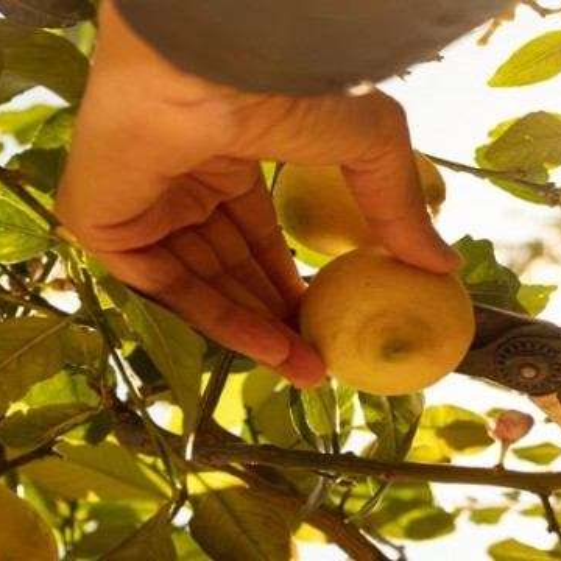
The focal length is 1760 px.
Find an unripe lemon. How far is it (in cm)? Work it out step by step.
Location: (387, 321)
Edge pixels: (301, 301), (471, 343)
Size in pixels = √((471 − 301)² + (343 − 301)²) = 175 px
Real size ≈ 6.6 cm
Distance from the camera = focal length × real size / size in pixels = 1760 × 6.6 / 175 = 66.4 cm
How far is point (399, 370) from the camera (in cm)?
66.2
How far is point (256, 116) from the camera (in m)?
0.565
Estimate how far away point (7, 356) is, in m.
0.730
